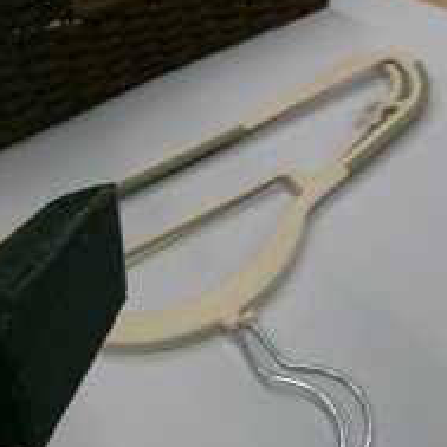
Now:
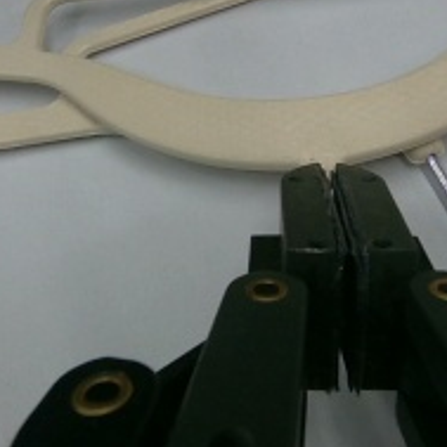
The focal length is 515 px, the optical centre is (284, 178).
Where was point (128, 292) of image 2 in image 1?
[107, 433]
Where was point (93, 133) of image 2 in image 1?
hidden
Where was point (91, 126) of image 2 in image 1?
hidden
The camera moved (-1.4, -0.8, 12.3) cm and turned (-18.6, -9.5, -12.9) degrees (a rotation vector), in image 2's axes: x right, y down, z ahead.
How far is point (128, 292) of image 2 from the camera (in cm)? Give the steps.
In image 1: (107, 433)
Lens distortion: small
Corrected for the turn = (107, 433) rotated by (18.6, 9.5, 12.9) degrees = (181, 213)
Shift in y = 213 - 292 = -79 px
Pixels from centre = 213 - 178 = 35 px
Depth = (focal length × move down - pixels from centre × move ahead) / shift = (515 × (-0.8) - 35 × 12.3) / (-79) = (-412 - 430.5) / (-79) = -842.5 / (-79) = 10.7 cm
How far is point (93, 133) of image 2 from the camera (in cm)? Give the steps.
In image 1: hidden, so can't triangulate
Depth ≈ 12.9 cm
